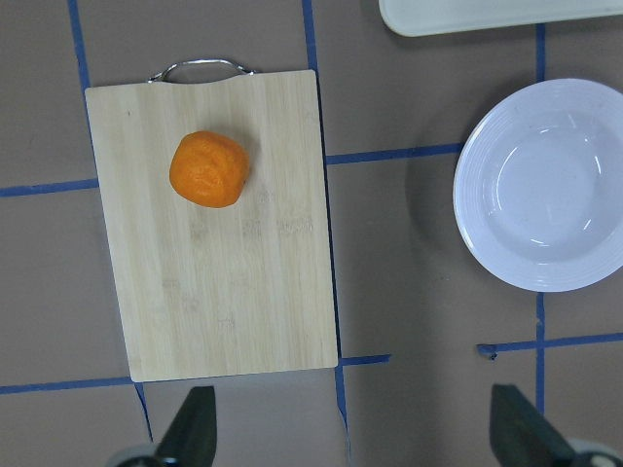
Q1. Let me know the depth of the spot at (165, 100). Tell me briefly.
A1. Around 471 mm.

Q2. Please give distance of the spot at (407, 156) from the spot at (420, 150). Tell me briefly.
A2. Roughly 15 mm in a straight line.

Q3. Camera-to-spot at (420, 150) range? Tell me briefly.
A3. Depth: 492 mm.

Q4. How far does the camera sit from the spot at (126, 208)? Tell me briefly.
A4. Estimated at 490 mm.

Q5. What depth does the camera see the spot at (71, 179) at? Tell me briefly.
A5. 492 mm, roughly.

